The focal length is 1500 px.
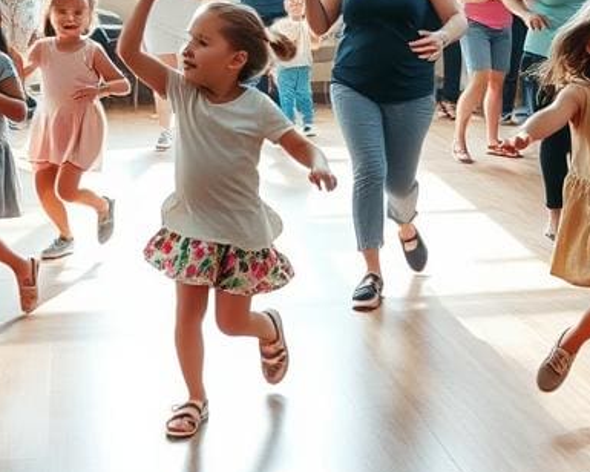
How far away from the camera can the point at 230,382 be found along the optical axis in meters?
4.41

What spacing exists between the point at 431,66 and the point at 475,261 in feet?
3.43

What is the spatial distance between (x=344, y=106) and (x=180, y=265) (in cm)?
138

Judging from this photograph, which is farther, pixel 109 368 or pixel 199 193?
pixel 109 368

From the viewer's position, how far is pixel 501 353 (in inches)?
183

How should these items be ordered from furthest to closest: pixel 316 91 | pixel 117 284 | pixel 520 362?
pixel 316 91 > pixel 117 284 > pixel 520 362

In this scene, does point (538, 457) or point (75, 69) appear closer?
point (538, 457)

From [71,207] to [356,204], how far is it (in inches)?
98.6

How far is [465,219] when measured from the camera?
6.78 meters

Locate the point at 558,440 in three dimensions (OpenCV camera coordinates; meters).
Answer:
(0.67, 0.52, 3.85)

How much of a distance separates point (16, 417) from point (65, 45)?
6.72 feet

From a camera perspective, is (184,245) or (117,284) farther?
(117,284)

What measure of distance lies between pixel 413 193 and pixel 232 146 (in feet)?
5.39

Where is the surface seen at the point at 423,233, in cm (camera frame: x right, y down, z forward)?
(55, -1, 648)

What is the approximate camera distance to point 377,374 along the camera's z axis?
443 cm

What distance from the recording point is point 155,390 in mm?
4338

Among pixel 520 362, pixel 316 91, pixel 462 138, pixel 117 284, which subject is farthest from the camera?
pixel 316 91

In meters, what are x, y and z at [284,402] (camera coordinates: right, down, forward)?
(-0.03, 0.45, 4.20)

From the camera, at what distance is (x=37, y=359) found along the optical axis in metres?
4.68

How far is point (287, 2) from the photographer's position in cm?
920

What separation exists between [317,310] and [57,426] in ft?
4.48

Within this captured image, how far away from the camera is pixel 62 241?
6.15 meters

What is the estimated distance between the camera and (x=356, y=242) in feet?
19.3
